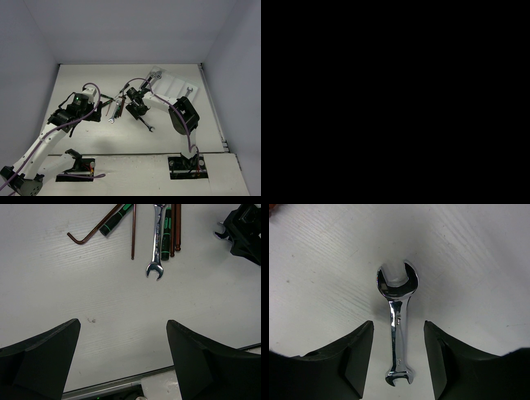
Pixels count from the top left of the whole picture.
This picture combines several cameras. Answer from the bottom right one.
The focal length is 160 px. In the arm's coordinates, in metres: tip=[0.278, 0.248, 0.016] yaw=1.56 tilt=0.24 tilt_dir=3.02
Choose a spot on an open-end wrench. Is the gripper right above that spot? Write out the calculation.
Open-end wrench: pixel (397, 323)
Where the gripper would land: (398, 318)
Offset right in the picture ~ -0.001 m
Offset up in the picture ~ -0.006 m
Picture right, in the arm's axes = (cos(yaw), sin(yaw)) = (cos(1.56), sin(1.56)) = (0.011, 1.000)
Picture up, in the arm's axes = (-sin(yaw), cos(yaw)) = (-1.000, 0.011)
Move = offset right * picture right + offset up * picture up = -0.001 * (0.011, 1.000) + (-0.006) * (-1.000, 0.011) = (0.006, -0.001) m
Goal = tip + move = (0.278, 0.248) + (0.006, -0.001) = (0.284, 0.247) m
Length of the move = sqrt(0.006**2 + (-0.001)**2) = 0.006 m
Lined up (within 0.02 m)? 0.006 < 0.02, so yes
